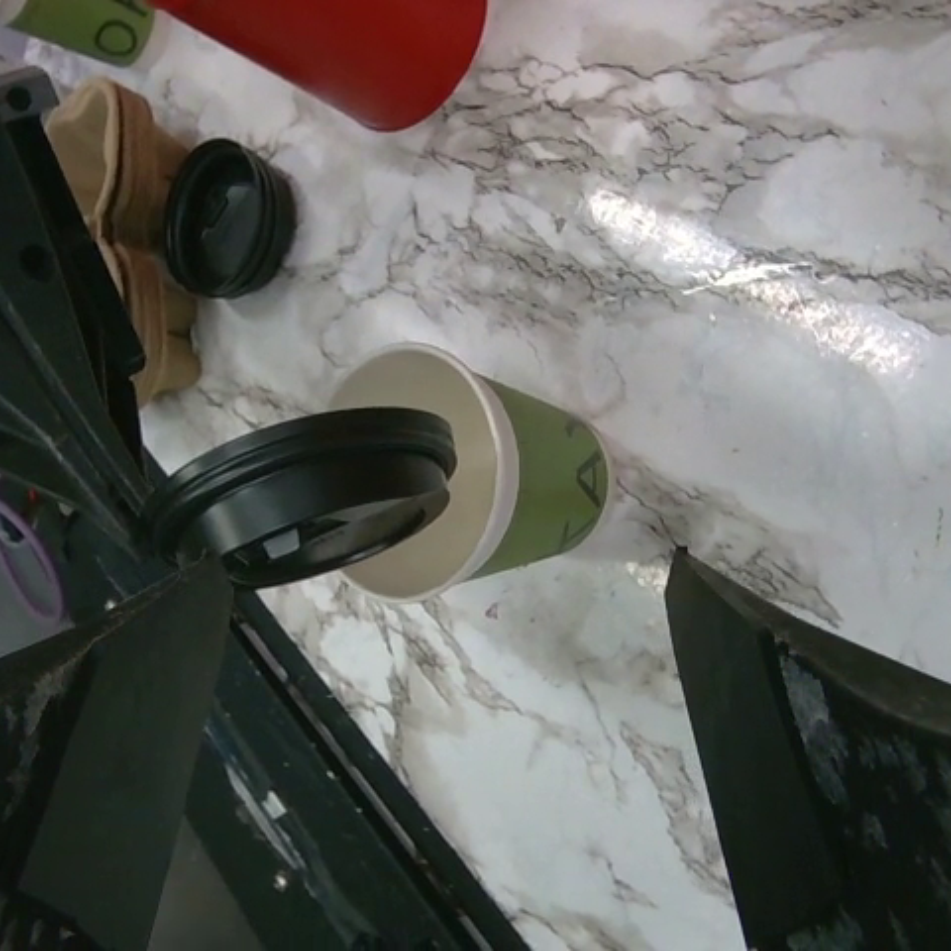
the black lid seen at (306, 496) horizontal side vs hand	left
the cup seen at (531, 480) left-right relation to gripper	right
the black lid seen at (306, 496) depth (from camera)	0.187 meters
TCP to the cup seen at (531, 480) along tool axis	0.088 meters
